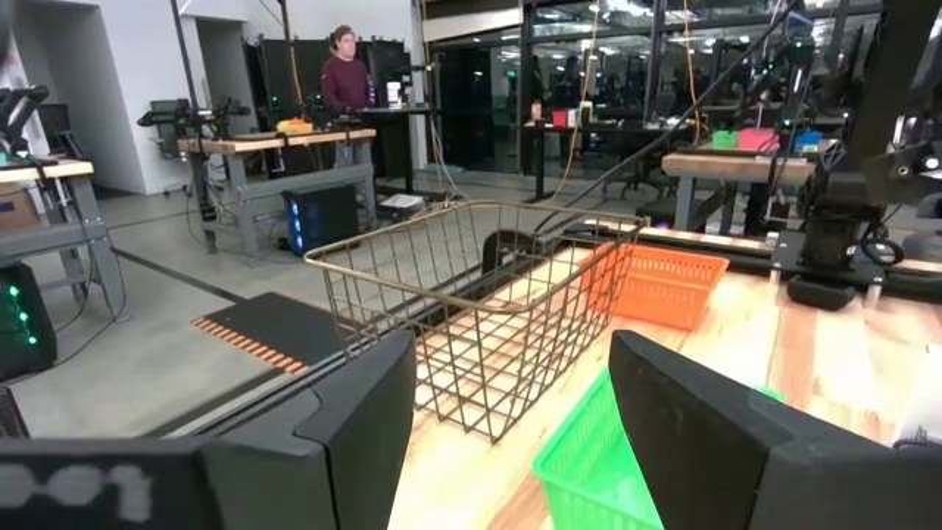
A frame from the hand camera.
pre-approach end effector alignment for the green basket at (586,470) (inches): 2.5 right; 6.9 down
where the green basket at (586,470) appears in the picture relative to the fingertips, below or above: below
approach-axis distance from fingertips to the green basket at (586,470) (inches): 6.0
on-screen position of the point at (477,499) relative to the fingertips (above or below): below
